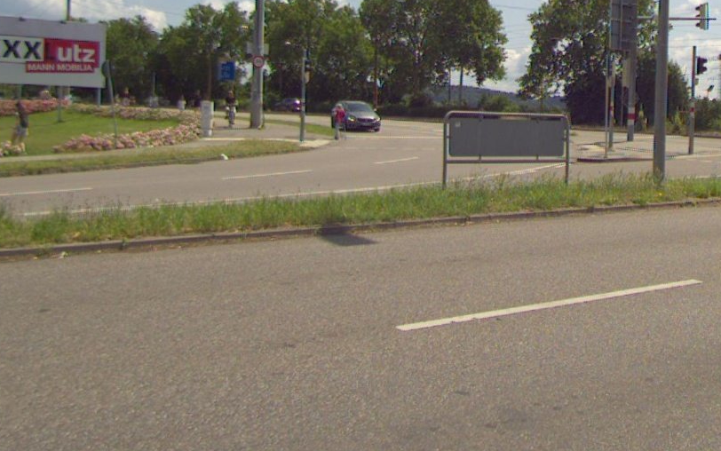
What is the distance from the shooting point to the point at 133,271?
7.23 meters

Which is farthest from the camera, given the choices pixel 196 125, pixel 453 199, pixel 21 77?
pixel 21 77

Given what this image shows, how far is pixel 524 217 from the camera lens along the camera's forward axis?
1012 centimetres

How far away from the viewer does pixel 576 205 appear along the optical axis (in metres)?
11.1

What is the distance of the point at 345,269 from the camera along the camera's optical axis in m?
7.32

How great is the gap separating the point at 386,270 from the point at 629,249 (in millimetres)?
2581

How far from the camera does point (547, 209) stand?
10.8 m

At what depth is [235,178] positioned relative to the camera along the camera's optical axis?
58.8ft

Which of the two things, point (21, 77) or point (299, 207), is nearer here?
point (299, 207)

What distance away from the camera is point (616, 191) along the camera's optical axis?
465 inches

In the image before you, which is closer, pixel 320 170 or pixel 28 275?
pixel 28 275

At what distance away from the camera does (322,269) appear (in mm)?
7385

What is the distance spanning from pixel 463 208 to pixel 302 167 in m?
11.2

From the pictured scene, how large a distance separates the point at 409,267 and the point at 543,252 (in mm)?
1510

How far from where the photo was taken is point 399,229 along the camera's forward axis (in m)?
9.23

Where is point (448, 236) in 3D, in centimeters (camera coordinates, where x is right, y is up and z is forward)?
(91, -11, 902)

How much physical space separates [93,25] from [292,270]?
2369 inches

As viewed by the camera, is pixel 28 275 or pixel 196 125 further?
pixel 196 125

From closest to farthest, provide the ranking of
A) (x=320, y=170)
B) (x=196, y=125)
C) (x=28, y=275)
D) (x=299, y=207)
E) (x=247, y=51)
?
1. (x=28, y=275)
2. (x=299, y=207)
3. (x=320, y=170)
4. (x=196, y=125)
5. (x=247, y=51)

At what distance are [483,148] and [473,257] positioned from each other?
4.27 meters

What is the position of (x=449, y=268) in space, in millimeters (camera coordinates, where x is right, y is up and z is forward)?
(760, -352, 7396)

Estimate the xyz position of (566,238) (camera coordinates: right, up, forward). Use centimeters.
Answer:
(213, -14, 890)

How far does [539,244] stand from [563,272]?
1392 millimetres
